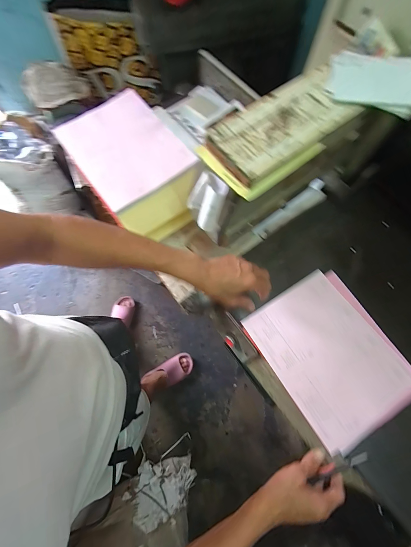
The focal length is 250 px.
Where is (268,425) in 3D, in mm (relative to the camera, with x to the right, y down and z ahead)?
(328, 792, 1290)

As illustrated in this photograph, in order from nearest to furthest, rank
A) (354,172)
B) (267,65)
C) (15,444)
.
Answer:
(15,444), (354,172), (267,65)

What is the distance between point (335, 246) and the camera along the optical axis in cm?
61.6

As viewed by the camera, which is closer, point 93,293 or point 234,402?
point 234,402

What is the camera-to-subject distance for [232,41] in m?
0.789

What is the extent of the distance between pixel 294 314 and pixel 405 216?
1.273 feet

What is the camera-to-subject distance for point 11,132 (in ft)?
3.684

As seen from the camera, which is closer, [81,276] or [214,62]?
[214,62]

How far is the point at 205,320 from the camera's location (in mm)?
1482

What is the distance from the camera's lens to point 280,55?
0.897 meters

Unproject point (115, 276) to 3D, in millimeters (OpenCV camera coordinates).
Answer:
(-559, 20, 1550)

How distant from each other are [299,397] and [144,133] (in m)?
0.652

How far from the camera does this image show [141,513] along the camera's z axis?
3.075 feet

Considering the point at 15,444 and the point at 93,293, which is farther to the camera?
the point at 93,293

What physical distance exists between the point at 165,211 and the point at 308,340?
405mm

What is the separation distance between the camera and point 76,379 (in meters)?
0.313

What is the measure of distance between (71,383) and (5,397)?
101 mm

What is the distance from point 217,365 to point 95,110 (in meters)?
1.235

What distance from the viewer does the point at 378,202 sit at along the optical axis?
24.40 inches

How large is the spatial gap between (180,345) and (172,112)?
3.589 feet

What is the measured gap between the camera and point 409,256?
2.009ft

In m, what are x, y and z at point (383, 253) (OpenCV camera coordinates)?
(0.449, -0.051, 0.626)

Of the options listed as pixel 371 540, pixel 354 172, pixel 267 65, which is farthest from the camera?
pixel 371 540
